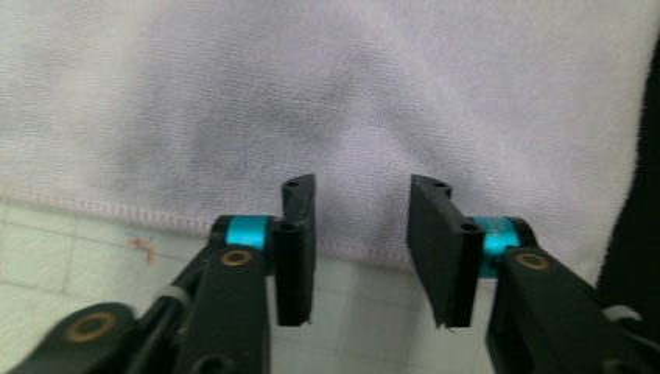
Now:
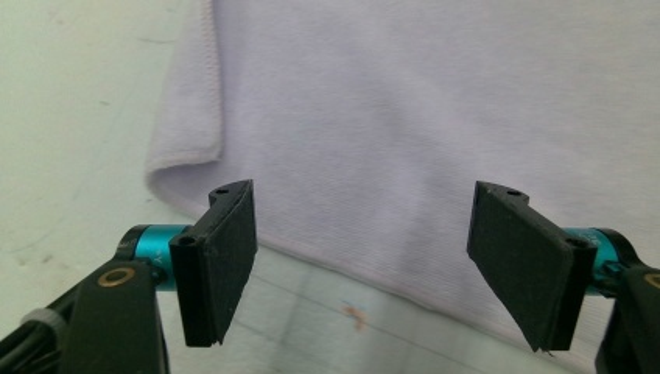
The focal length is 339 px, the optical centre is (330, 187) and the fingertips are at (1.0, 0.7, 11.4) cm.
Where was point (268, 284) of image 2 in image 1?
[29, 229]
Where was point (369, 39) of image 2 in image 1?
out of view
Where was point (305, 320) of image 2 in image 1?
[86, 262]
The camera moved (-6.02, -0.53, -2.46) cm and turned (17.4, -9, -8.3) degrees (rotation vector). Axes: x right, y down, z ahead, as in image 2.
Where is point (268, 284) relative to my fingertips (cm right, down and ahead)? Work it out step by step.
In image 1: (29, 229)
Lens distortion: small
Without the rotation = (29, 229) rotated by (-17.4, 9, 8.3) degrees = (89, 289)
Shift in x = 89 − 268 = -179 px
Pixels from centre = 89 − 330 = -241 px
Depth = (focal length × move right − pixels from centre × move ahead) ÷ shift = (339 × (-6.02) − (-241) × (-2.46)) ÷ (-179) = (-2040.78 − 592.86) ÷ (-179) = -2633.64 ÷ (-179) = 14.7 cm
Right of the camera = (x − centre x) × depth ÷ focal length = (268 − 330) × 14.7 ÷ 339 = -2.7 cm
Down from the camera = (y − centre y) × depth ÷ focal length = (284 − 187) × 14.7 ÷ 339 = 4.2 cm
Offset = (right, down, depth) − fingertips = (-2.7, 4.2, 14.7) − (1.0, 0.7, 11.4) = (-3.7, 3.5, 3.3) cm
Between the fingers? no
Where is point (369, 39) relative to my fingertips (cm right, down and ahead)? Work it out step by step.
In image 1: out of view, so can't triangulate
Depth by eye ≈ 16.8 cm
Right of the camera = (x − centre x) × depth ÷ focal length = (369 − 330) × 16.8 ÷ 339 = 1.9 cm
Down from the camera = (y − centre y) × depth ÷ focal length = (39 − 187) × 16.8 ÷ 339 = -7.3 cm
Offset = (right, down, depth) − fingertips = (1.9, -7.3, 16.8) − (1.0, 0.7, 11.4) = (0.9, -8.0, 5.4) cm
Between the fingers? no
